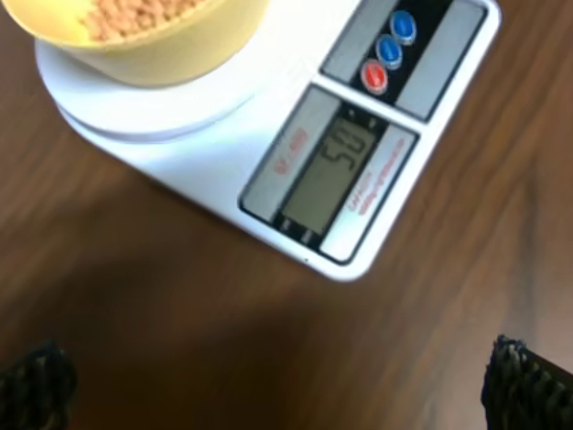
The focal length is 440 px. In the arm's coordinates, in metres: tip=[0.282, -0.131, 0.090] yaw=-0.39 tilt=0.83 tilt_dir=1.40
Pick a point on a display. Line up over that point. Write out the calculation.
Display: at (338, 172)
Where the gripper would land: (332, 373)
Offset right in the image ~ 0.007 m
Offset up in the image ~ 0.083 m
Image right, in the arm's axes = (cos(yaw), sin(yaw)) = (cos(-0.39), sin(-0.39)) = (0.925, -0.380)
Image up, in the arm's axes = (-sin(yaw), cos(yaw)) = (0.380, 0.925)
Move = offset right * image right + offset up * image up = 0.007 * (0.925, -0.380) + 0.083 * (0.380, 0.925) = (0.038, 0.074) m
Target = tip + move = (0.282, -0.131) + (0.038, 0.074) = (0.320, -0.057) m
Distance to move = sqrt(0.038**2 + 0.074**2) = 0.083 m
Lined up to begin with (within 0.02 m)? 0.083 >= 0.02, so no
